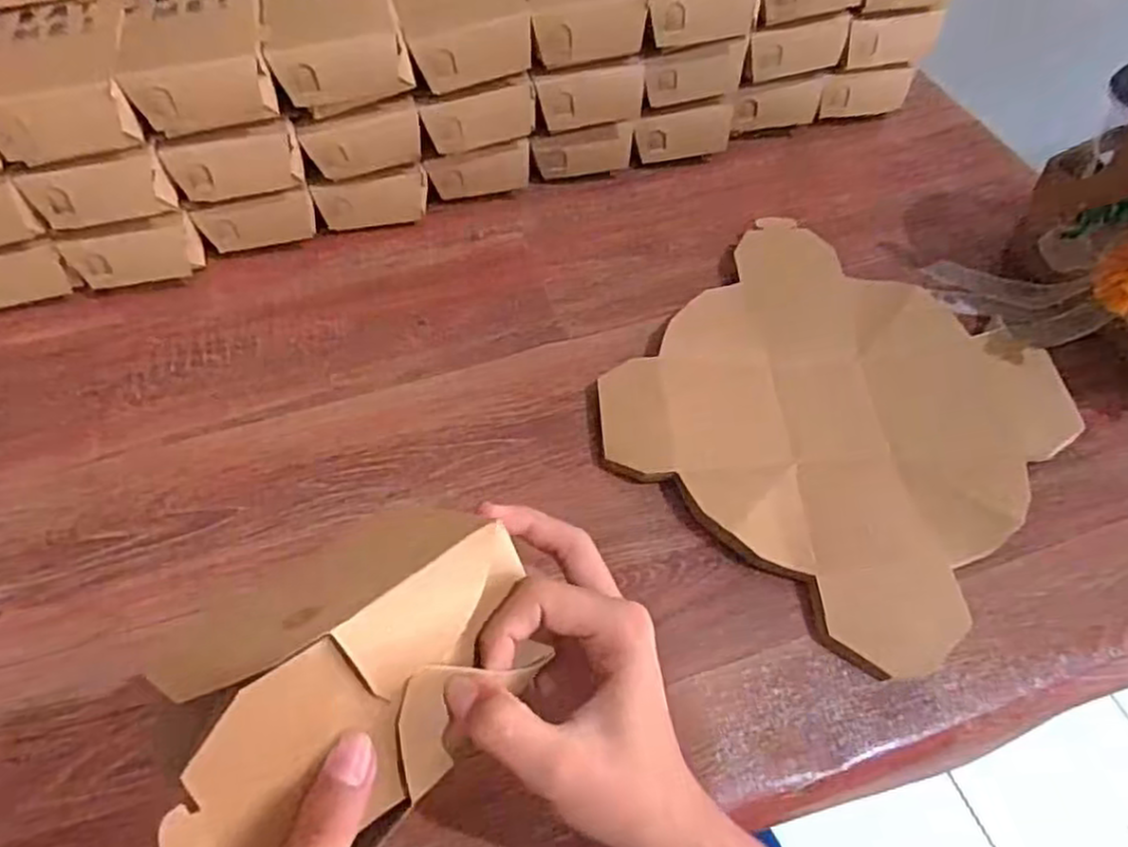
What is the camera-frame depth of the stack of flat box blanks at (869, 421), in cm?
50.5
